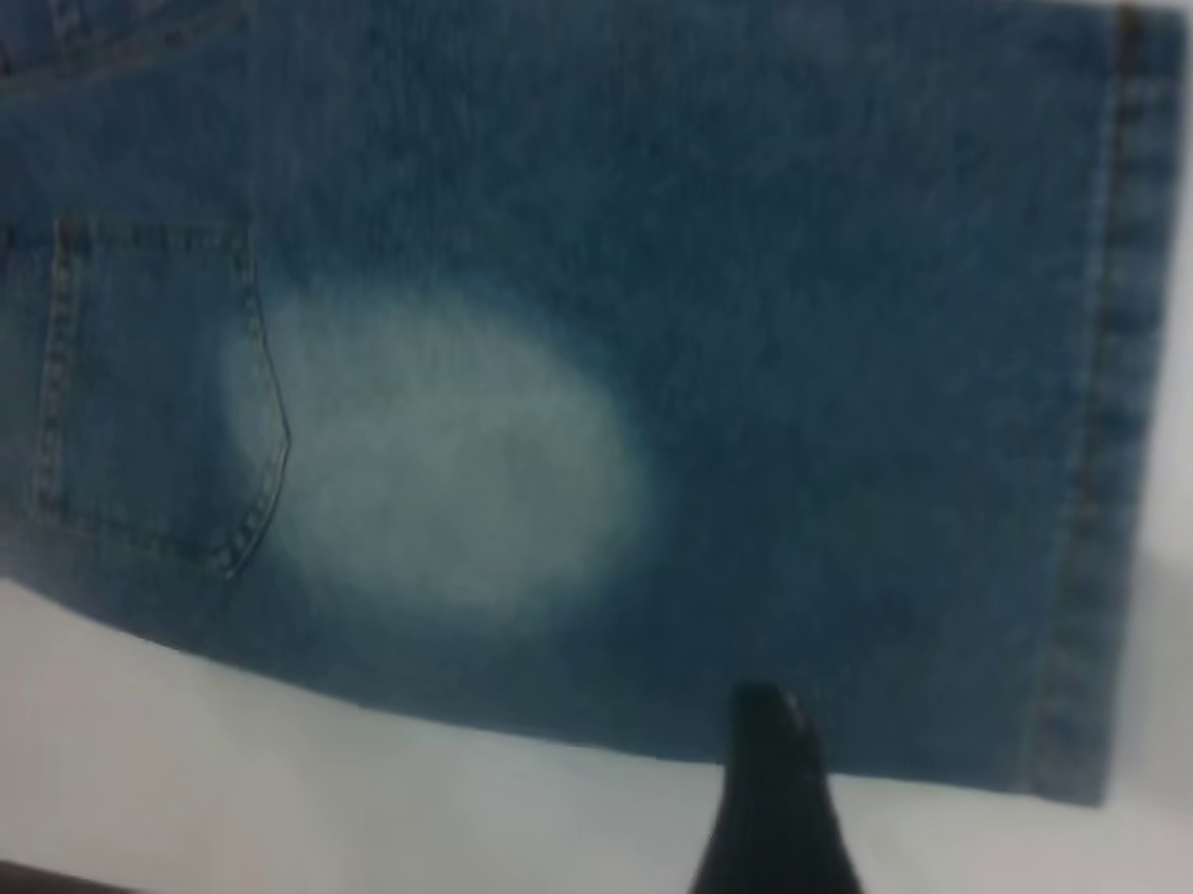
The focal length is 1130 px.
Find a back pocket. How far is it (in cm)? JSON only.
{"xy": [163, 438], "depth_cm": 40.6}
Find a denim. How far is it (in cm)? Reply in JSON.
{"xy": [541, 367], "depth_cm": 32.8}
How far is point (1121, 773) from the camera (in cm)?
27.3
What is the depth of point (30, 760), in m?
0.448
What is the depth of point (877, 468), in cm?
29.0
